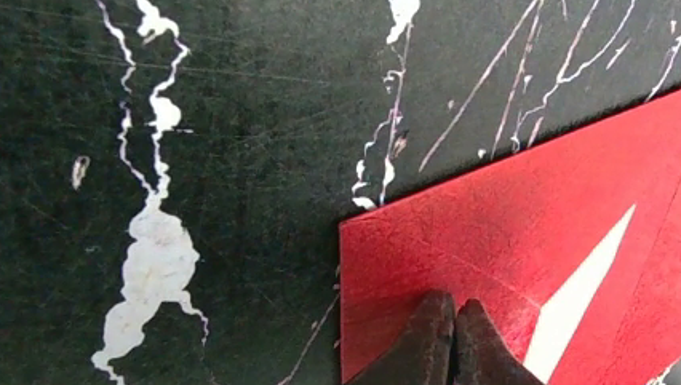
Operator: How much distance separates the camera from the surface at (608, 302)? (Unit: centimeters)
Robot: 19.7
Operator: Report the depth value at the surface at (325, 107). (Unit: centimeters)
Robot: 10.2
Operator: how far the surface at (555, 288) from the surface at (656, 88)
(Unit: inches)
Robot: 2.3
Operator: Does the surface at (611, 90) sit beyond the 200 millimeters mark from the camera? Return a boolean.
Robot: false
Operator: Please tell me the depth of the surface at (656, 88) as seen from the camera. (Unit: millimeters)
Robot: 146
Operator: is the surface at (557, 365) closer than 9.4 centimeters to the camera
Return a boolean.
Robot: false
